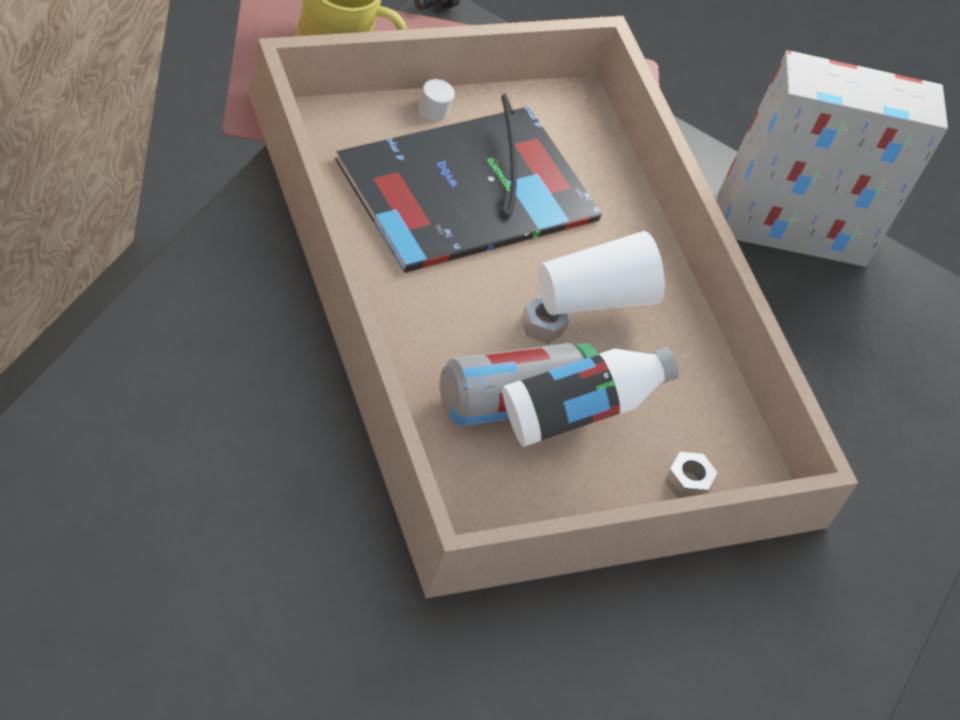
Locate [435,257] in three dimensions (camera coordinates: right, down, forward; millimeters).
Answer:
(-43, -99, 1935)

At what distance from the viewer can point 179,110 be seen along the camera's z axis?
2.96 m

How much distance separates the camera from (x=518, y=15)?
3269 millimetres

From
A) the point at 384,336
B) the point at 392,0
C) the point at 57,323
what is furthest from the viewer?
the point at 392,0

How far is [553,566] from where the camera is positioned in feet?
5.72

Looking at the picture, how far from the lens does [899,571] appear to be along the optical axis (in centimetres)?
185.3

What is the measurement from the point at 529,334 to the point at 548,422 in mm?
175

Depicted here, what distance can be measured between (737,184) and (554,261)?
0.25 m

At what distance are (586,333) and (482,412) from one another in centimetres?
18.5

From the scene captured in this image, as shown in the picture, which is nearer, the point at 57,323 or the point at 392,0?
the point at 57,323

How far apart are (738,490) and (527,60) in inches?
22.66

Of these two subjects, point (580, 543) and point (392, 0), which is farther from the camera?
point (392, 0)

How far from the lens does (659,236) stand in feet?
6.69

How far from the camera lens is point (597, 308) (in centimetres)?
190.1

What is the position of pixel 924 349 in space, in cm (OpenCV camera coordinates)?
(45.0, -1.1, 203.4)

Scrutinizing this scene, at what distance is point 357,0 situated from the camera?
6.817 feet

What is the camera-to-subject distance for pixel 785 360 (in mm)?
1876
